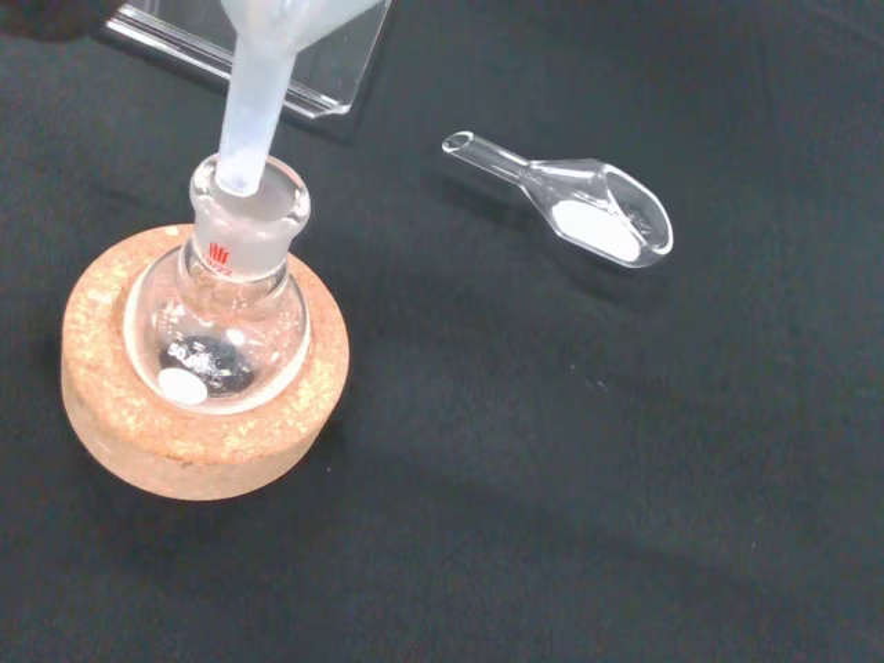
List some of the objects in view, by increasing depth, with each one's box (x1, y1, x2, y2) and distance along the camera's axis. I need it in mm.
1. cork ring stand: [61, 225, 349, 500], 216 mm
2. glass round-bottom flask: [123, 156, 309, 414], 220 mm
3. clear plastic tray: [105, 0, 392, 120], 352 mm
4. glass weighing funnel: [442, 131, 673, 268], 355 mm

